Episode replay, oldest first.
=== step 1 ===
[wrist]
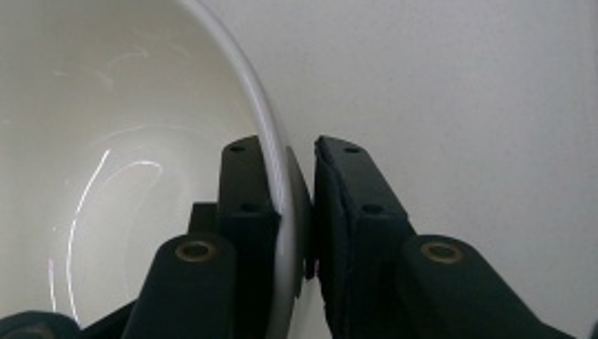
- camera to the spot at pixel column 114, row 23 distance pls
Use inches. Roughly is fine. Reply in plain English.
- That's 4 in.
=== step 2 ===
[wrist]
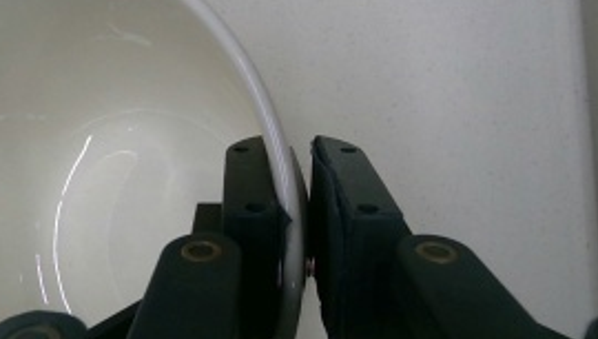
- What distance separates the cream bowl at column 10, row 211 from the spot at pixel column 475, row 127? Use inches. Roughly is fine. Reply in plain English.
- ~6 in
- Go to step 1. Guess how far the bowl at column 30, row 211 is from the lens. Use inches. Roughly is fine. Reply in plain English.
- The camera is 5 in from the bowl at column 30, row 211.
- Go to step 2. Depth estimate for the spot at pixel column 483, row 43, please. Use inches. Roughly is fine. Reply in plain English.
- I'd say 6 in.
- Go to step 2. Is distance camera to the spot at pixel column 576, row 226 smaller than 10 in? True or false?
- True
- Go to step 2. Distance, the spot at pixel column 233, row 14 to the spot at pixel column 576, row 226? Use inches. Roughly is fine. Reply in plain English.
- Around 5 in, point to point.
